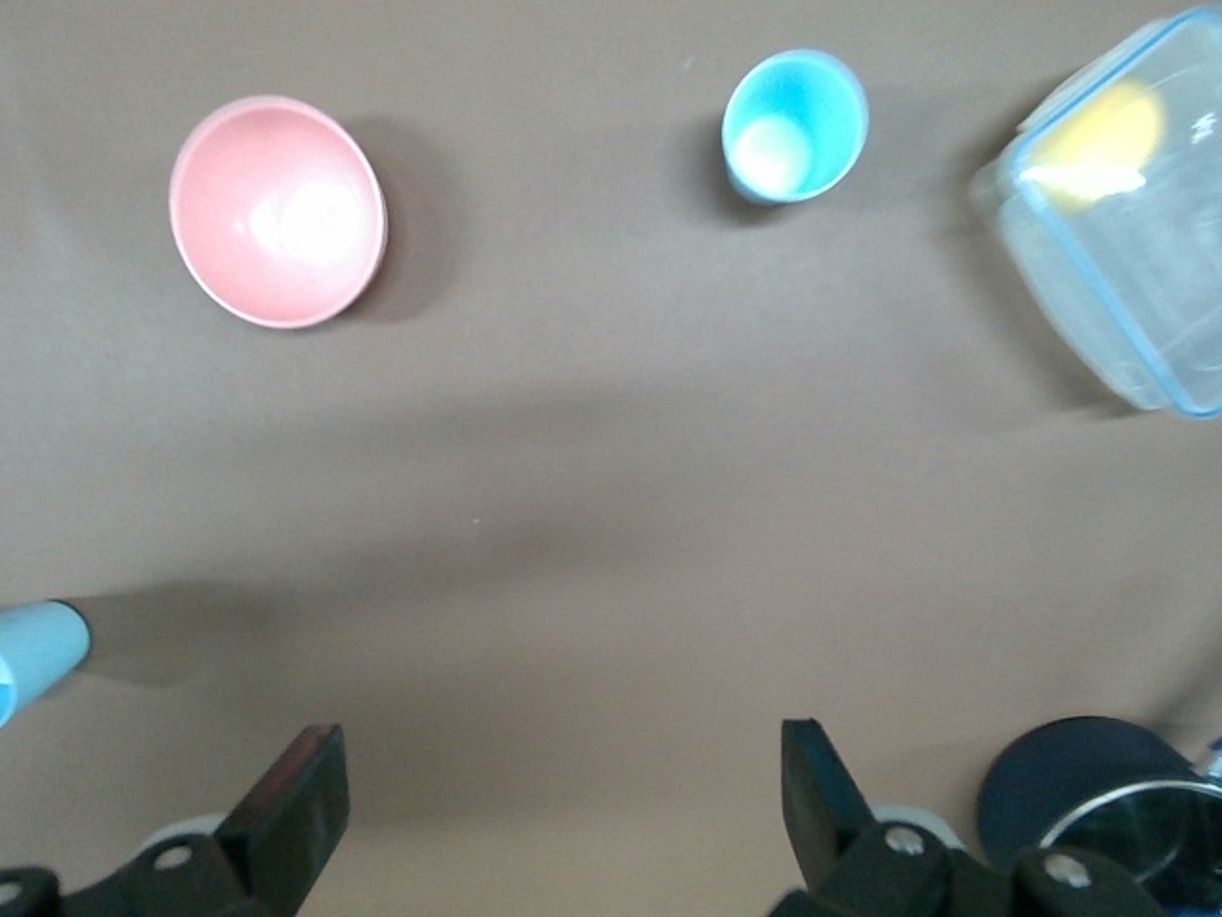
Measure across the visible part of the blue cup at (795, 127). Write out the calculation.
Physical size ≈ 8.8 cm
Endpoints: (795, 50), (795, 201)
Size in the image = 201 - 50 = 151 px
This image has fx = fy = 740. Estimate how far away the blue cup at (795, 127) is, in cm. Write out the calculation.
Depth = focal length * physical size / size in the image = 740 * 8.8 / 151 = 43.1 cm
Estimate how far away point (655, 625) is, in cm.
54.7
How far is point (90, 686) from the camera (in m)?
0.584
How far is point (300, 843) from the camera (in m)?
0.127
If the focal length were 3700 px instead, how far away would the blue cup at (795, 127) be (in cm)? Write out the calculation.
Depth = focal length * physical size / size in the image = 3700 * 8.8 / 151 = 215.6 cm
